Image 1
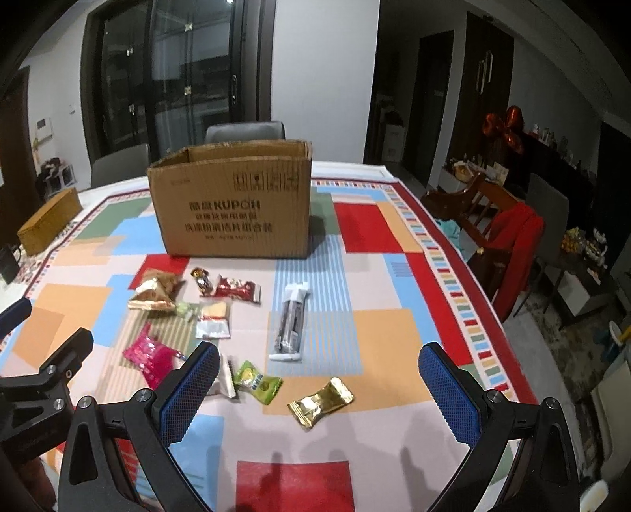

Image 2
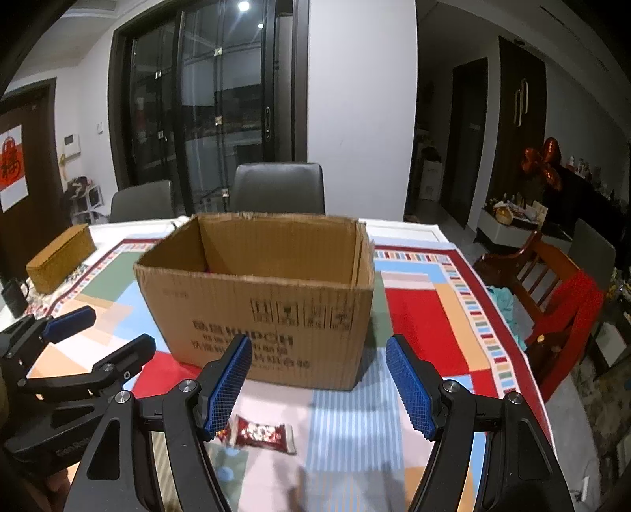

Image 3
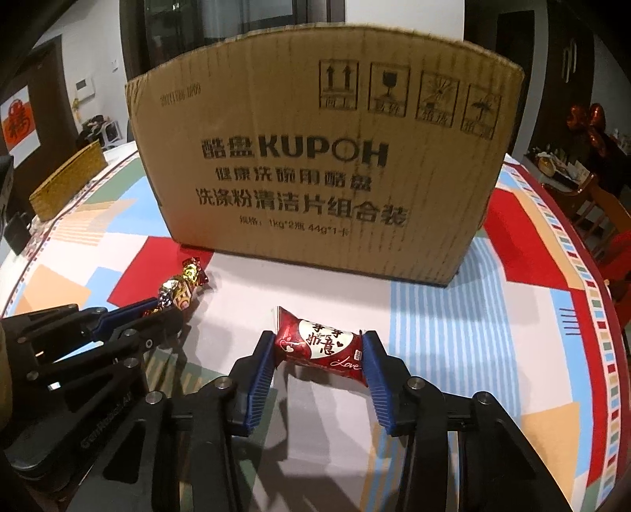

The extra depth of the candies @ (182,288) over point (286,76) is 6.1 cm.
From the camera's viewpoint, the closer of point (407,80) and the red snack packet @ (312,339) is point (407,80).
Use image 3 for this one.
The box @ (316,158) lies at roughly 10.9 cm from the camera.
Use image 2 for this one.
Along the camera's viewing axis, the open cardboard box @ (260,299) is 18.1 cm out.
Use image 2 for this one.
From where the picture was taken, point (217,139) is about 129.2 cm away.
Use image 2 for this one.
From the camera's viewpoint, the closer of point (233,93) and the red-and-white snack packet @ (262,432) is the red-and-white snack packet @ (262,432).
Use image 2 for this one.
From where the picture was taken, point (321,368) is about 22.2 cm away.
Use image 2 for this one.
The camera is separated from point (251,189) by 88.9 cm.
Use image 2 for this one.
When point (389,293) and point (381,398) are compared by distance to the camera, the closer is point (381,398).
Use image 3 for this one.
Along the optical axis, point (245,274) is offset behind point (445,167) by 8.0 cm.
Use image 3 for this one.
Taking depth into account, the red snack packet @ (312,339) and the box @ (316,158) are 8.6 cm apart.
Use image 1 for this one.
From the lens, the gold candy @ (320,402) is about 20.0 cm away.
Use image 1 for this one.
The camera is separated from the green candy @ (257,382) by 20.7 cm.
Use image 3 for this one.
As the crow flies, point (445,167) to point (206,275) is 16.3 cm.
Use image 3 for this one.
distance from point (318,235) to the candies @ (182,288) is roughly 9.5 cm
